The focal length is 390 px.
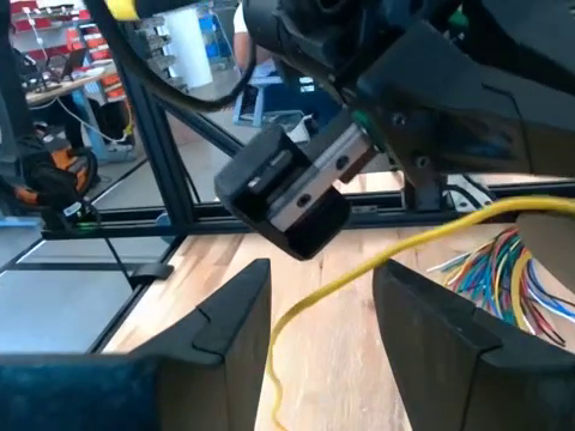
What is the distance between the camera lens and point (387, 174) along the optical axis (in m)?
0.637

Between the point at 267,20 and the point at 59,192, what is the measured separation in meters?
0.566

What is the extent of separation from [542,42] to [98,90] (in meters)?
3.550

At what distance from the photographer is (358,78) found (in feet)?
0.383

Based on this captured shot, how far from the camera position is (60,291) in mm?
1788

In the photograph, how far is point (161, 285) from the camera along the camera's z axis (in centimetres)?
49.5

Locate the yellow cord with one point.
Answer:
[338,285]

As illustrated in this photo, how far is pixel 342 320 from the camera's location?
0.390m

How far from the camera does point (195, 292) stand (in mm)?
470

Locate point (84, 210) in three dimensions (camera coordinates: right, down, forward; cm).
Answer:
(-35.2, -0.9, 67.3)

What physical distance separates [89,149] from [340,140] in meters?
3.366

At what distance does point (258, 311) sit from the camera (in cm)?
7.9

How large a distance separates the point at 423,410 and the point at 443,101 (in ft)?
0.239

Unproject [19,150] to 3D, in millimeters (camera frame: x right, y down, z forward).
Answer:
(-388, -95, 560)

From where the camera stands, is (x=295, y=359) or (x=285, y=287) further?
(x=285, y=287)

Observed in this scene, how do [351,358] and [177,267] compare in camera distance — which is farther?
[177,267]

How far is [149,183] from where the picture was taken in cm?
292.0
